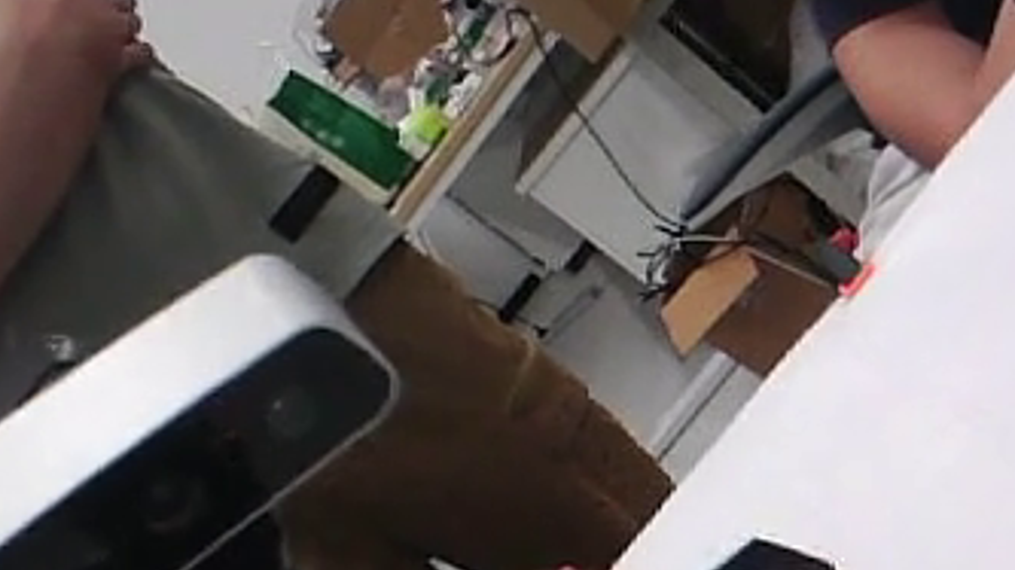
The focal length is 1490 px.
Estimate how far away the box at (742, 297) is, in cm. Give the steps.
True span ~ 20.4 cm
Opposite edges: (702, 342), (814, 218)
Span in the image = sqrt((814 - 702)**2 + (342 - 218)**2) = 167 px
Distance from the camera = focal length * true span / span in the image = 1490 * 20.4 / 167 = 182.0 cm
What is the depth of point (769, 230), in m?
1.839
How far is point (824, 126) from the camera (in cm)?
111.7
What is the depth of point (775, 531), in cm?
52.0
